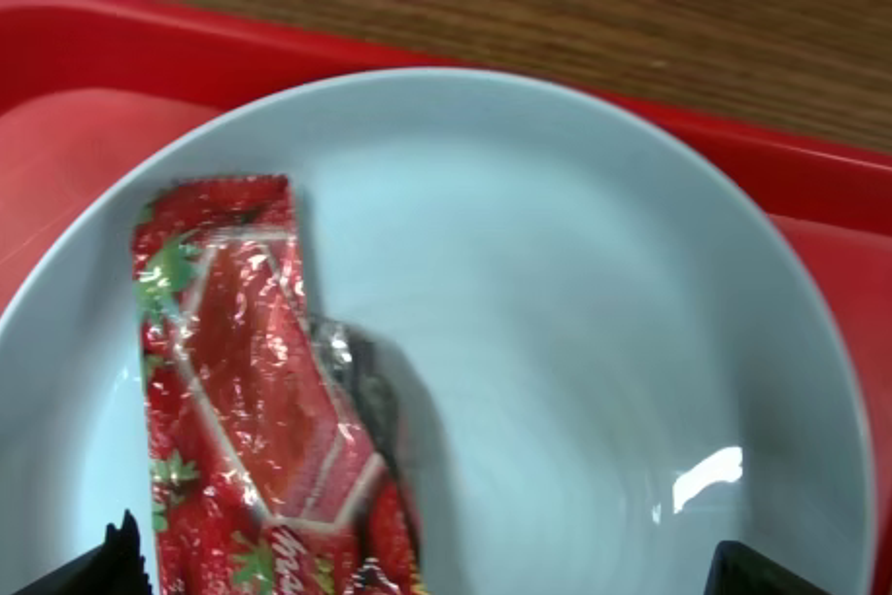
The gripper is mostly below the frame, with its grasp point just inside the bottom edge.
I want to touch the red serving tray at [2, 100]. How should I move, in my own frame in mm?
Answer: Left: 84 mm, up: 63 mm, forward: 63 mm
